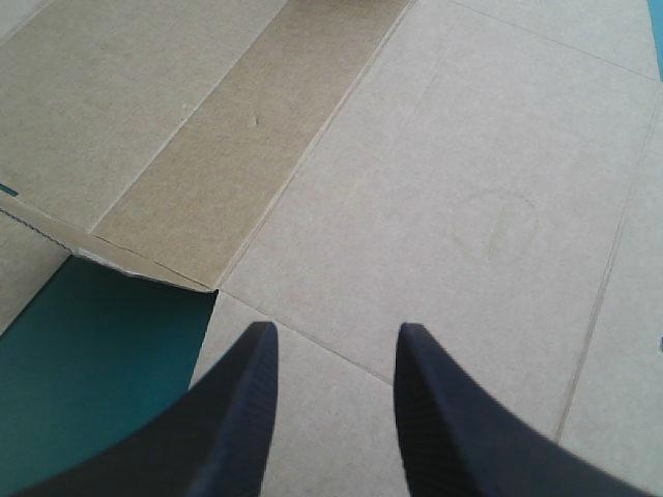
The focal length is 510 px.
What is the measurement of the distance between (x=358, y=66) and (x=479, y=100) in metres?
0.088

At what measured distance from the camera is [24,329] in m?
0.279

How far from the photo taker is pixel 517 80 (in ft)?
1.178

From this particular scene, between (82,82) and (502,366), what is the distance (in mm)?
333

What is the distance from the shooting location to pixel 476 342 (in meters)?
0.268

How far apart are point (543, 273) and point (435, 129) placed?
115 mm

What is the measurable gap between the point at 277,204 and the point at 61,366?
0.473 ft

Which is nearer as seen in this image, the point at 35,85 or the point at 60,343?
the point at 60,343

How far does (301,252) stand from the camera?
0.971 ft

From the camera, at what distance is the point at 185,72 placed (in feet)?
1.211

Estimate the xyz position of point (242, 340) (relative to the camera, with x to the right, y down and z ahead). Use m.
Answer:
(-0.018, 0.024, 0.107)

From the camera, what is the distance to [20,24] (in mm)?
398

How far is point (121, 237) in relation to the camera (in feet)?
0.995

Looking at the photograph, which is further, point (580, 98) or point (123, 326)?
point (580, 98)

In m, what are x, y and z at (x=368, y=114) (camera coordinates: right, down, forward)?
(0.026, -0.075, 0.347)

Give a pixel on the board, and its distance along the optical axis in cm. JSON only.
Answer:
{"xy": [414, 155], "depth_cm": 32.9}

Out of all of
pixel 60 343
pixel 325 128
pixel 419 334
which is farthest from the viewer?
pixel 325 128

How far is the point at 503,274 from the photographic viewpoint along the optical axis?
11.30 inches
